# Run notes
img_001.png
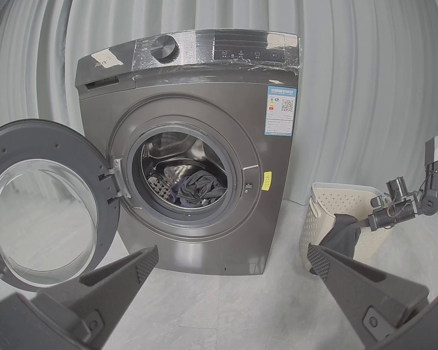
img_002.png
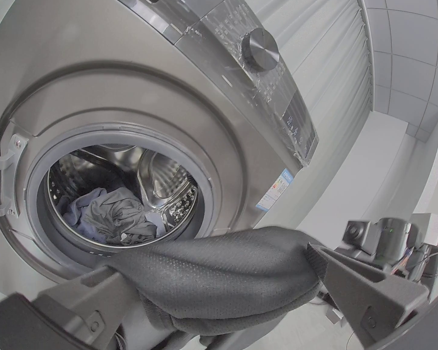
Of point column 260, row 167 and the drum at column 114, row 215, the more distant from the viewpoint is the drum at column 114, row 215.
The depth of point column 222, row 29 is 14cm.
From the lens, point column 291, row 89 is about 24cm away.
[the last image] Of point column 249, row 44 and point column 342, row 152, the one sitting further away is point column 342, row 152.
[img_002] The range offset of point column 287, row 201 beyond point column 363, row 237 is 140cm.
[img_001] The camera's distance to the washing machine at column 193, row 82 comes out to 31cm.
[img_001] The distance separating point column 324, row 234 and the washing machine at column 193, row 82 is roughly 64cm.
